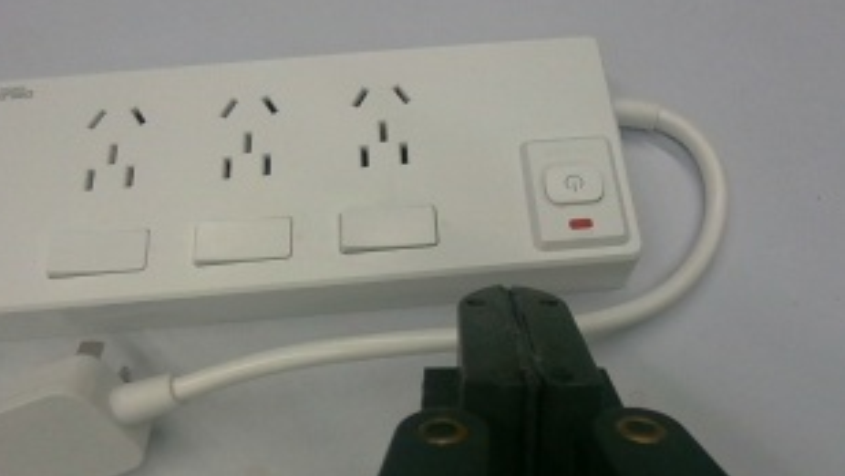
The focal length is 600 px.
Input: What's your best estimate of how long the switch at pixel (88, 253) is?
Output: Probably 0.030 meters.
